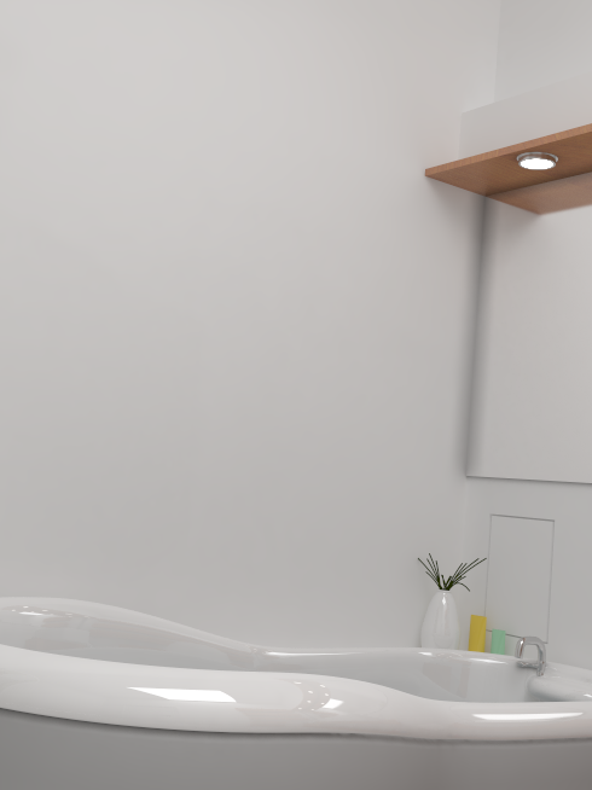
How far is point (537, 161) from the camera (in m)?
2.990
